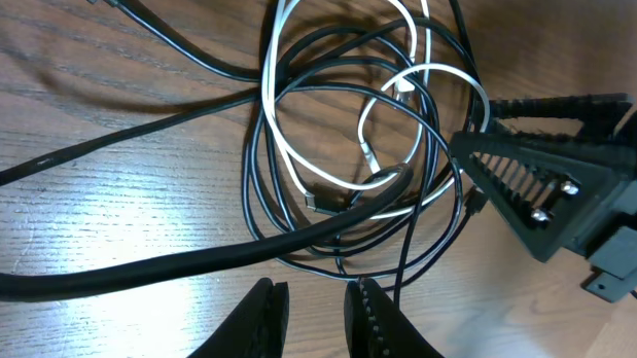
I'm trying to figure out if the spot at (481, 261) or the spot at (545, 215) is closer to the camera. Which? Out of the spot at (481, 261) and the spot at (545, 215), closest to the camera is the spot at (545, 215).
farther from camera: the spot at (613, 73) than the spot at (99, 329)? Yes
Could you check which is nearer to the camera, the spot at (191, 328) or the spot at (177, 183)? Weighing the spot at (191, 328) against the spot at (177, 183) for camera distance, the nearer is the spot at (177, 183).
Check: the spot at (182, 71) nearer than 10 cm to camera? No
